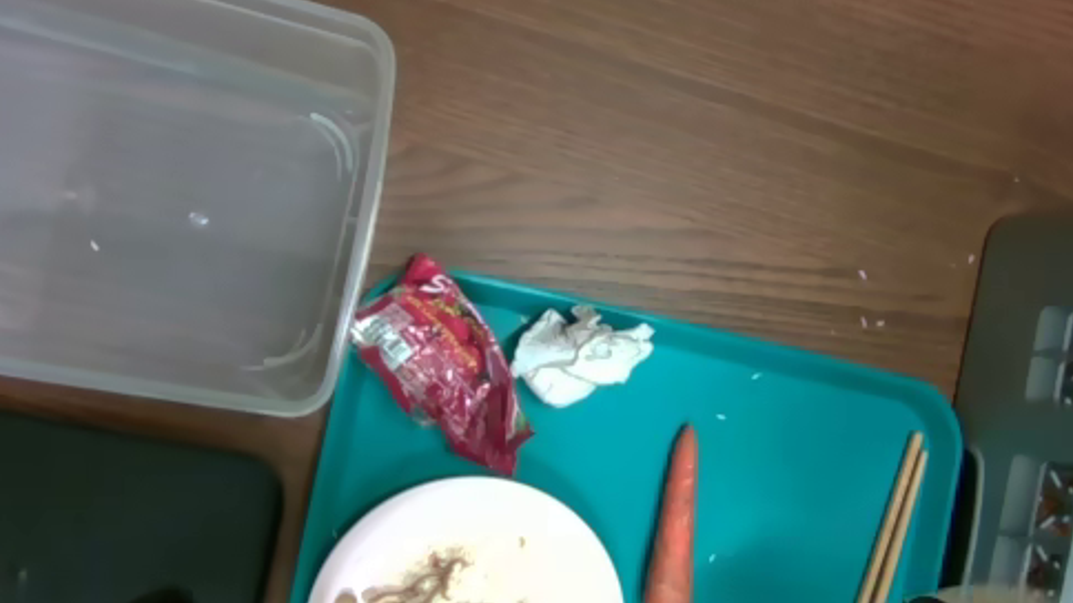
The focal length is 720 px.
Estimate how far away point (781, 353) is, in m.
0.47
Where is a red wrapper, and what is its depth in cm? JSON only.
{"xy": [444, 358], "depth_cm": 41.0}
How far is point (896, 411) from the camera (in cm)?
49.4
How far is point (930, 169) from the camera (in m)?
0.50
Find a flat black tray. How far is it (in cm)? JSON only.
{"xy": [38, 548], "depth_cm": 38.6}
